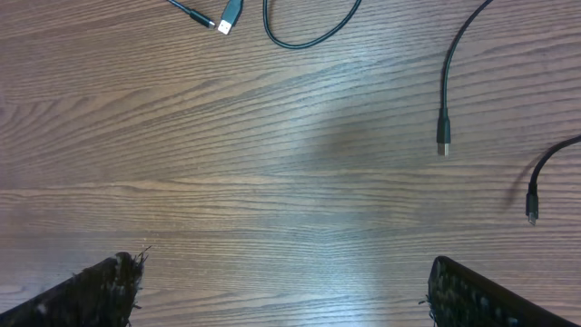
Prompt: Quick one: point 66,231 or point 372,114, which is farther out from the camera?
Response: point 66,231

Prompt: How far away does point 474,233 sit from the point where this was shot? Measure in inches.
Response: 13.0

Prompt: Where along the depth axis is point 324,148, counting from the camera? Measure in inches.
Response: 13.6

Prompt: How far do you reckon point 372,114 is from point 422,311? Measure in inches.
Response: 9.7

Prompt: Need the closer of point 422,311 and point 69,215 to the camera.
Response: point 422,311

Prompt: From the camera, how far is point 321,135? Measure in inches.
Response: 13.5

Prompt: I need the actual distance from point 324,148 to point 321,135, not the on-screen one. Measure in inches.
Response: 0.6

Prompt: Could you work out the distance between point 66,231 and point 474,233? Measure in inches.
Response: 21.9

